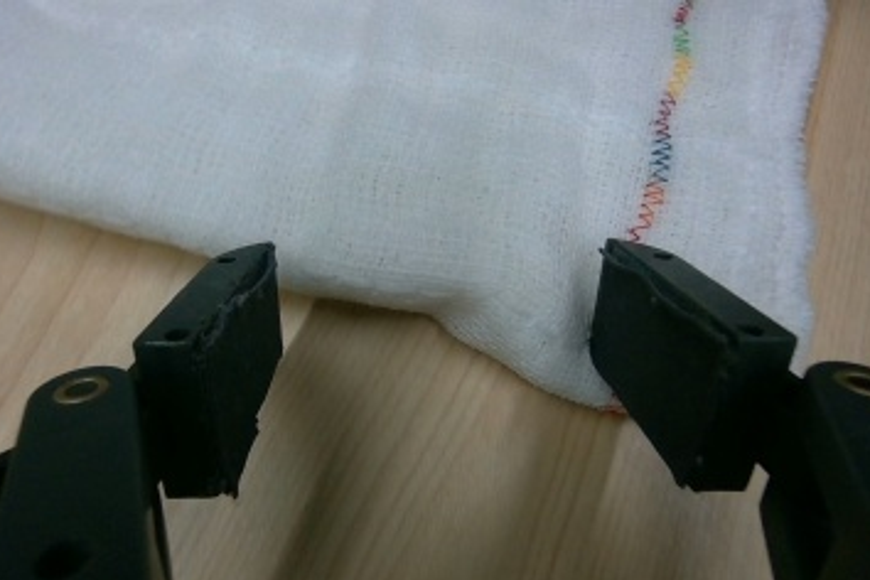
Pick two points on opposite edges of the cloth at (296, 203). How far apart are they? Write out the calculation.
Real span: about 17.6 cm
Edges: (18, 203), (807, 203)
Span in pixels = 807 - 18 = 789 px
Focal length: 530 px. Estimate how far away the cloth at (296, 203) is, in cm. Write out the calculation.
Depth = focal length * real span / span in pixels = 530 * 17.6 / 789 = 11.8 cm
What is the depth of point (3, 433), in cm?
10.2
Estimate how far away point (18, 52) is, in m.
0.13
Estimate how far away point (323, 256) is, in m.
0.11
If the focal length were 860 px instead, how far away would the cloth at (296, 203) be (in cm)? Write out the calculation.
Depth = focal length * real span / span in pixels = 860 * 17.6 / 789 = 19.2 cm
